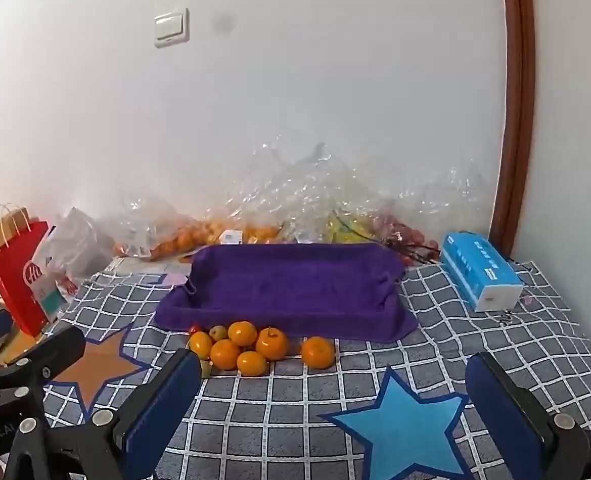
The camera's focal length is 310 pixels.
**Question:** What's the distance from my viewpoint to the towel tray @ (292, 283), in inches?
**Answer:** Maybe 21.1 in.

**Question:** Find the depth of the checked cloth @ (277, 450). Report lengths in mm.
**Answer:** Looks like 260 mm.

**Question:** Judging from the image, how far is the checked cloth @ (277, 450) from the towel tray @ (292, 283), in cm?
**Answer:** ~30.6 cm

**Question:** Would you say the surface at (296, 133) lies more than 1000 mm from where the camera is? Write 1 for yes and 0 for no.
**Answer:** 0

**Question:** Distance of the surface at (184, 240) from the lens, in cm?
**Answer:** Roughly 67.6 cm from the viewpoint.

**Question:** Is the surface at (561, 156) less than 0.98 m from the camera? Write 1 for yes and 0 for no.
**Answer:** 1

